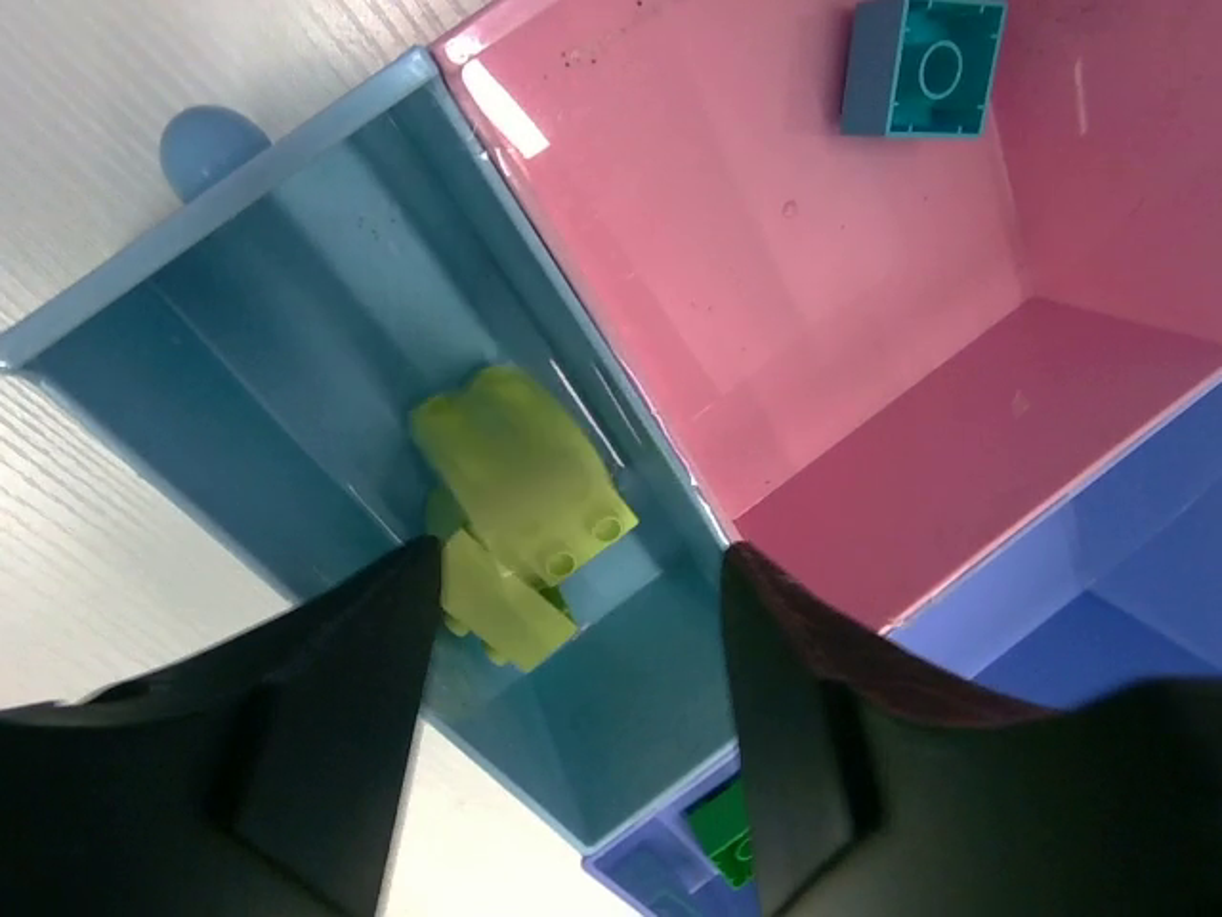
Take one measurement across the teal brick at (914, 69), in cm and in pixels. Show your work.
Physical size ≈ 3.6 cm
Endpoints: (846, 69), (995, 69)
Size in pixels = 995 - 846 = 149 px
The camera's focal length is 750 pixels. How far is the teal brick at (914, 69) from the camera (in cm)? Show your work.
Depth = focal length * physical size / size in pixels = 750 * 3.6 / 149 = 18.1 cm
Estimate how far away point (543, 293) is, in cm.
15.0
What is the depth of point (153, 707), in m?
0.067
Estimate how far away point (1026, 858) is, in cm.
4.7
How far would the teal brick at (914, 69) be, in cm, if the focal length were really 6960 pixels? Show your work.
Depth = focal length * physical size / size in pixels = 6960 * 3.6 / 149 = 168.2 cm
